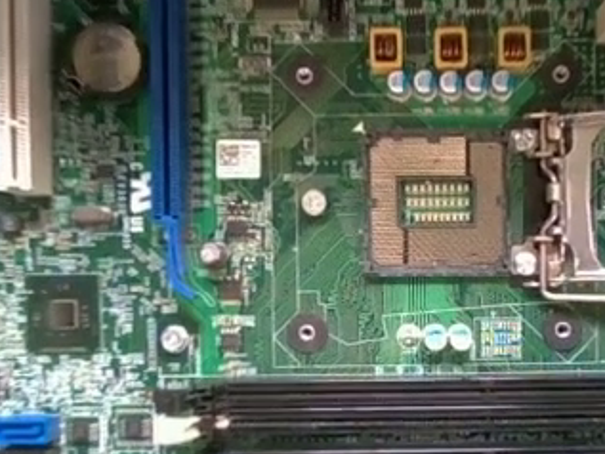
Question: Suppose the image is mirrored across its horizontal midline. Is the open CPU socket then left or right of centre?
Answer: right

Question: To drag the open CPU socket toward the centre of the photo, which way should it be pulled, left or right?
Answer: left

